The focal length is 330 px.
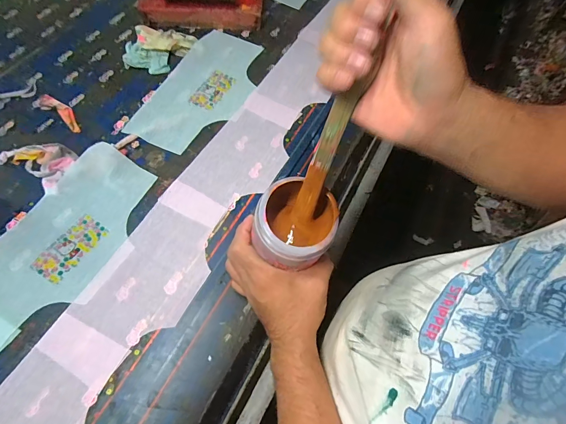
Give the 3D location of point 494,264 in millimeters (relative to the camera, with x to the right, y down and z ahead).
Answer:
(183, 46, 287)

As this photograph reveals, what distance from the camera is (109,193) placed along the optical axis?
522mm

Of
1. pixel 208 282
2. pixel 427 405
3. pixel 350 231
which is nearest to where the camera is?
pixel 427 405

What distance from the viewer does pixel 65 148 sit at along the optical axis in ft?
1.78

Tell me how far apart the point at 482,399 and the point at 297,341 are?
18.6cm

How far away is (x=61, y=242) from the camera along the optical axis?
483mm

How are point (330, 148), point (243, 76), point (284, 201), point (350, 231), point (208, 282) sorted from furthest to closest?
point (243, 76) → point (350, 231) → point (208, 282) → point (284, 201) → point (330, 148)

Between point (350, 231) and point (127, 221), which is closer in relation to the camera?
point (127, 221)

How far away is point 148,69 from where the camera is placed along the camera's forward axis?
0.65 meters

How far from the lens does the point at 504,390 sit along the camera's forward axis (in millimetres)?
218

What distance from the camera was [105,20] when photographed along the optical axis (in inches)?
28.70

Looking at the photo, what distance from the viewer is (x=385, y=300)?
1.145 feet

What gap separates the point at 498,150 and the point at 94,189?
1.765 feet

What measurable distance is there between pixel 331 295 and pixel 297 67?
0.47 metres

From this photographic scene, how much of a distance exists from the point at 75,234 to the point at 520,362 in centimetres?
54.3

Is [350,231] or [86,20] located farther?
[86,20]

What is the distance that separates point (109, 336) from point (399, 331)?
0.36 m

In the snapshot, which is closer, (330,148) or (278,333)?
(330,148)

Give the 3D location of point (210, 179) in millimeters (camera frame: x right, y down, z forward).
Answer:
(-122, -54, 555)

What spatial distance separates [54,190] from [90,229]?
0.09 metres

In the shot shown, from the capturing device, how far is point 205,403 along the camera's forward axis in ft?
1.36

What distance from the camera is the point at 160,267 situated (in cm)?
47.7

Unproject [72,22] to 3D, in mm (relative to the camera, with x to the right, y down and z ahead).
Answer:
(-459, -414, 720)
